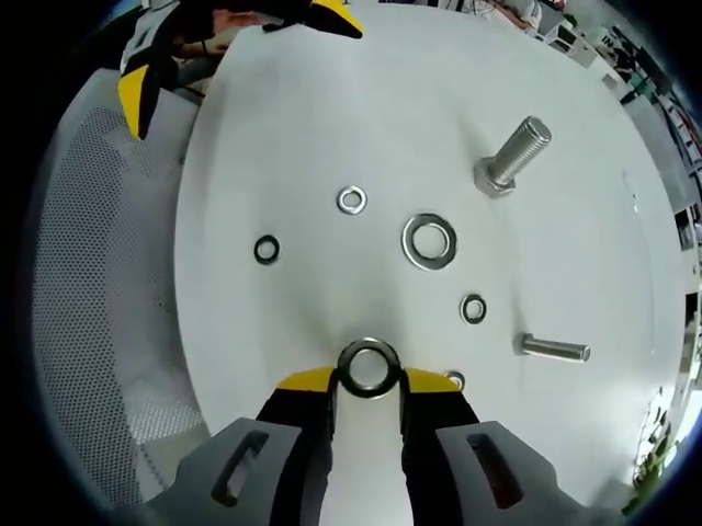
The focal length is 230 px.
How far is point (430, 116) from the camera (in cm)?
15.4
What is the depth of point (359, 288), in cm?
13.4
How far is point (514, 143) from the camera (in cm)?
9.6
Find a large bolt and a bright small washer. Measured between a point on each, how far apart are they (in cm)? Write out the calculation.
Large bolt: pixel (496, 172), depth ≈ 12.5 cm
Bright small washer: pixel (352, 191), depth ≈ 14.3 cm
Difference in the image plane ≈ 9.5 cm
Depth difference = 14.3 − 12.5 = 1.8 cm
Straight-line distance = √(difference in the image plane² + depth difference²) = √(9.5² + 1.8²) = 9.7 cm
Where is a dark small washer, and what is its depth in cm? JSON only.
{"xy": [267, 238], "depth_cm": 13.9}
